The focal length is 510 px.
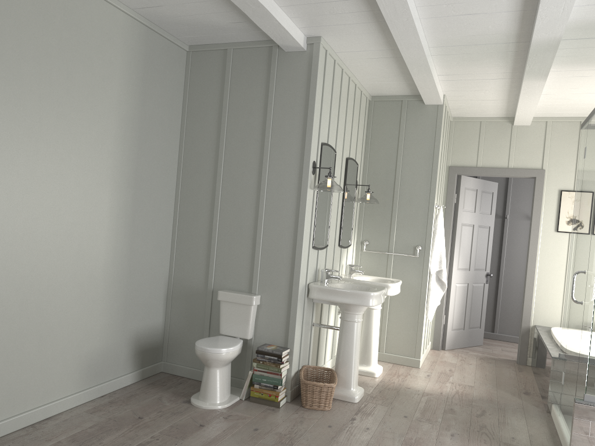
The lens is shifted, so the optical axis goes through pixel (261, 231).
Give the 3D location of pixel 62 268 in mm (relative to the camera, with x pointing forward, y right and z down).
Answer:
(3275, -1270, 236)

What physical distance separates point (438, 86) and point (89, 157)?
315cm

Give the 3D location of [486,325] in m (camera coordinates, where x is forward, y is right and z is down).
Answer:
(7.12, 3.11, 1.31)

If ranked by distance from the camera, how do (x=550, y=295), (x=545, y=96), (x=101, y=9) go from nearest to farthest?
(x=101, y=9)
(x=545, y=96)
(x=550, y=295)

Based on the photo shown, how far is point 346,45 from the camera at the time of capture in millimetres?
4007

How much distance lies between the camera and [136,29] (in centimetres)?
373

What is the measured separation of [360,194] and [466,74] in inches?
62.2

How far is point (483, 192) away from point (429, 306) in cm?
196

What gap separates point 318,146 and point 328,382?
6.21 ft

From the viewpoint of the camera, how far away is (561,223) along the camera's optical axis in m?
5.62

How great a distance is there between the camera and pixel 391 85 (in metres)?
5.00

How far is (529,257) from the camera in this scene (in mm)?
5739

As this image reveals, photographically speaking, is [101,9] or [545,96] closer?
[101,9]

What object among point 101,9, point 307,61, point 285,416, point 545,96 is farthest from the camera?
point 545,96

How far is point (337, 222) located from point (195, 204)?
1.32m

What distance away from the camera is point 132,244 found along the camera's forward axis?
3.90 meters

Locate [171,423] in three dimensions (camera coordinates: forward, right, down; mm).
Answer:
(3336, -585, 1252)

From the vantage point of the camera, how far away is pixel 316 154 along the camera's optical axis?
4023mm

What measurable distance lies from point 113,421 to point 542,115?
5.32 metres

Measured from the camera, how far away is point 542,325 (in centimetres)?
570

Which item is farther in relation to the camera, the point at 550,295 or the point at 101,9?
the point at 550,295

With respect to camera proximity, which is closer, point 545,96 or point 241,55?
point 241,55

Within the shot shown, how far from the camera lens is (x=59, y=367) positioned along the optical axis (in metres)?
3.33
